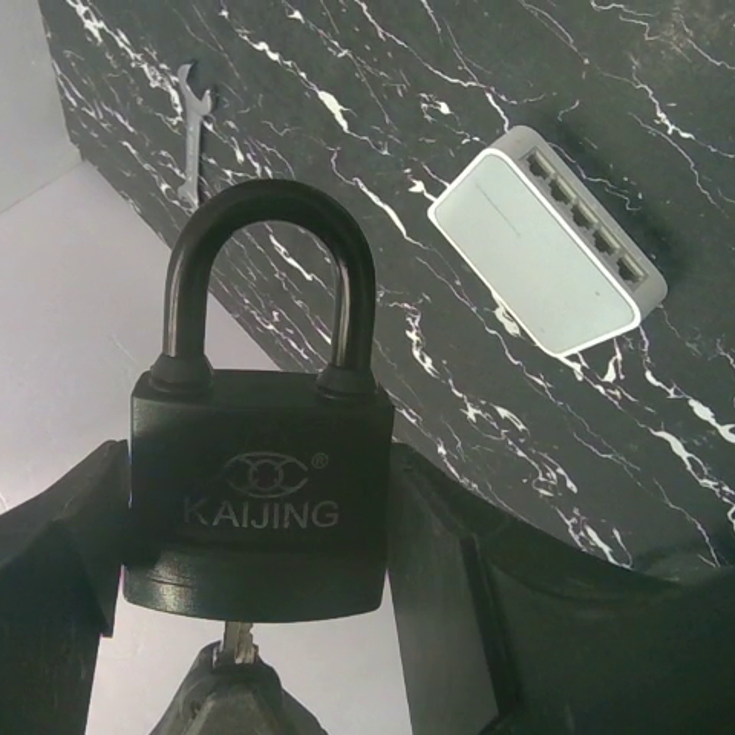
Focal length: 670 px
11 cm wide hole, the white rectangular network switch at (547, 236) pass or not yes
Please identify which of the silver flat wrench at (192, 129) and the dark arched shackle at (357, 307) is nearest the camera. dark arched shackle
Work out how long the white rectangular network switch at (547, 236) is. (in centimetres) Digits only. 10.4
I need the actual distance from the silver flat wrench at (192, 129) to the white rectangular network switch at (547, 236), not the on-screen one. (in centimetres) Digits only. 33.5
